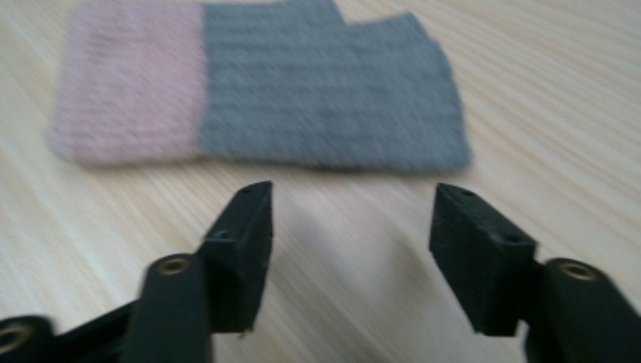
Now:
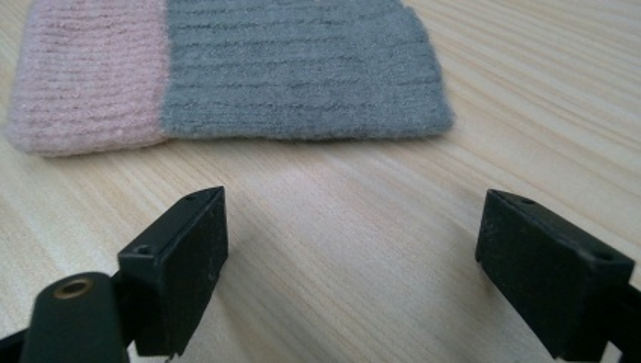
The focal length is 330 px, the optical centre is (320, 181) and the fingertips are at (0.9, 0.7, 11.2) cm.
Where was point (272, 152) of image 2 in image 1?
[301, 178]
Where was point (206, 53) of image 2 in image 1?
[242, 75]
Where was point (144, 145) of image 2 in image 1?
[179, 163]
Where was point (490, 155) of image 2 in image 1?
[505, 195]
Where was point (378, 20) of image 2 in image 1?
[405, 51]
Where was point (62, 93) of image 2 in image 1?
[104, 105]
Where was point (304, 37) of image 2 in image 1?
[335, 63]
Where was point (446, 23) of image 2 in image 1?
[470, 58]
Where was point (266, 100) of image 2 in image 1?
[298, 126]
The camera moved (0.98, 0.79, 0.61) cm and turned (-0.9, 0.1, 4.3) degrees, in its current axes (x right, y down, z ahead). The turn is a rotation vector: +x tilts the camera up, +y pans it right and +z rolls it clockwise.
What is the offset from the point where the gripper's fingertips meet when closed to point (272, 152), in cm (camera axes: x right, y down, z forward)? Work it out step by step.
Same point in image 1: (301, 178)
Lens distortion: small
With the camera's turn undone = (301, 178) rotated by (0.9, -0.1, -4.3) degrees = (300, 174)
Shift in x = 300 - 272 = 28 px
Pixels from centre = 300 - 320 = -20 px
Depth = (focal length * move right - pixels from centre * move ahead) / shift = (330 * 0.98 - (-20) * 0.61) / 28 = (323.4 - (-12.2)) / 28 = 335.6 / 28 = 12.0 cm
Right of the camera = (x - centre x) * depth / focal length = (272 - 320) * 12.0 / 330 = -1.7 cm
Down from the camera = (y - centre y) * depth / focal length = (152 - 181) * 12.0 / 330 = -1.1 cm
From the fingertips = (right, down, depth) - fingertips = (-1.7, -1.1, 12.0) - (0.9, 0.7, 11.2) = (-2.6, -1.8, 0.8) cm
Is that point where the fingertips would close? maybe
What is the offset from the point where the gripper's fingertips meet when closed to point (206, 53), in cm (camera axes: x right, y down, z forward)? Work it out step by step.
Same point in image 1: (242, 75)
Lens distortion: small
With the camera's turn undone = (242, 75) rotated by (0.9, -0.1, -4.3) degrees = (233, 75)
Shift in x = 233 - 206 = 27 px
Pixels from centre = 233 - 320 = -87 px
Depth = (focal length * move right - pixels from centre * move ahead) / shift = (330 * 0.98 - (-87) * 0.61) / 27 = (323.4 - (-53.07)) / 27 = 376.47 / 27 = 13.9 cm
Right of the camera = (x - centre x) * depth / focal length = (206 - 320) * 13.9 / 330 = -4.8 cm
Down from the camera = (y - centre y) * depth / focal length = (53 - 181) * 13.9 / 330 = -5.4 cm
From the fingertips = (right, down, depth) - fingertips = (-4.8, -5.4, 13.9) - (0.9, 0.7, 11.2) = (-5.7, -6.1, 2.7) cm
Is that point where the fingertips would close? no
